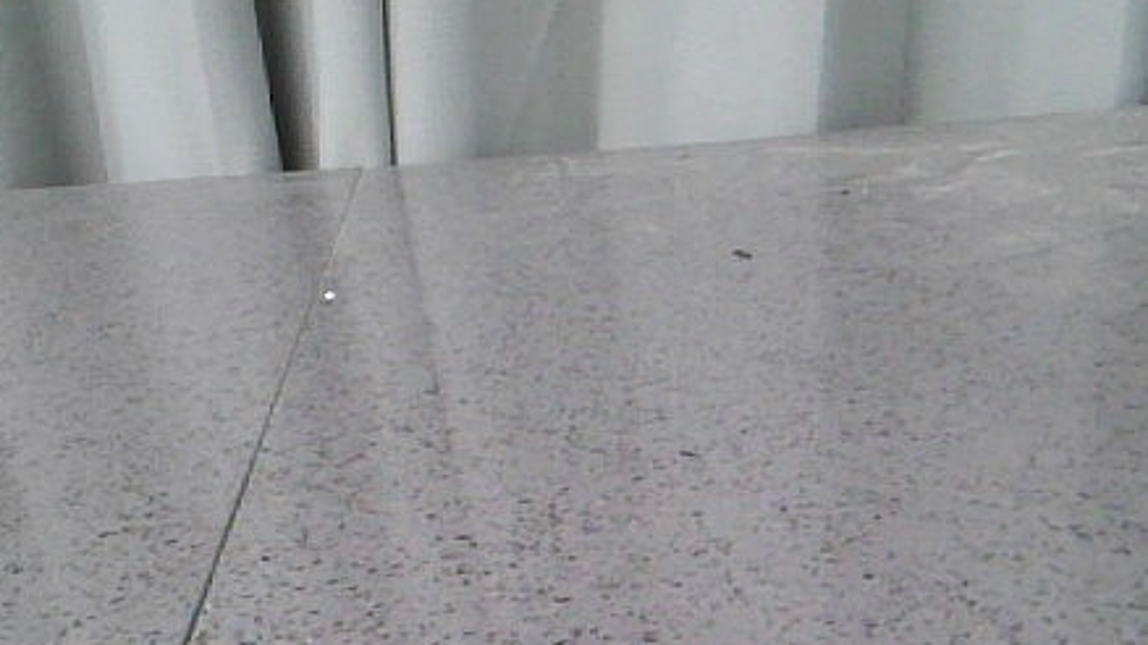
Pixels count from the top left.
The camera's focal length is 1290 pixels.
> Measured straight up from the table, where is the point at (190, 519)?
~0.0 cm
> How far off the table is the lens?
~16.3 cm
